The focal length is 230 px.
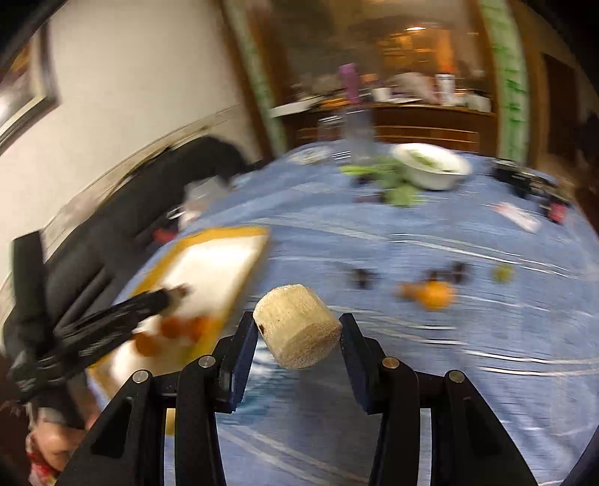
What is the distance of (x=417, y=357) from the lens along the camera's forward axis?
17.8cm

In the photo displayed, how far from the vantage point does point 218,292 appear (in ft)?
1.018

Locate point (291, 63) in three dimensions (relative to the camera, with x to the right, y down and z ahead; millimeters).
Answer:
(-26, -1254, 1087)

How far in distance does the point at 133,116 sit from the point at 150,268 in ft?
3.864

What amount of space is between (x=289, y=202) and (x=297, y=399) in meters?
0.358

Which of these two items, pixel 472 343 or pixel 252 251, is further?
pixel 252 251

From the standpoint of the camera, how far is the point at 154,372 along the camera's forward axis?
0.223m

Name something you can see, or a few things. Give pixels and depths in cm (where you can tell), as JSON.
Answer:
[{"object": "green fruit", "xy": [502, 273]}, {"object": "tray", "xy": [221, 234], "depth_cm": 36.2}]

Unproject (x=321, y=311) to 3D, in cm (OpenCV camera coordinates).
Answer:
(1.2, 2.5, 10.5)

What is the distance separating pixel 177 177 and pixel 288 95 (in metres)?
0.851

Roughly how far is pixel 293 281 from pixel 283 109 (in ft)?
3.938

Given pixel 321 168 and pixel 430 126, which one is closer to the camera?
pixel 321 168

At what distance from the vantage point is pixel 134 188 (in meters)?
0.895

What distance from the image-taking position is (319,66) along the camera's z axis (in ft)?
3.389

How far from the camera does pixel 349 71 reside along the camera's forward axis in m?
0.825

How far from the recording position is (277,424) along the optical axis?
163mm

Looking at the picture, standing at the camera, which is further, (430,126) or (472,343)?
(430,126)

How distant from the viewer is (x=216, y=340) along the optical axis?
0.694 feet
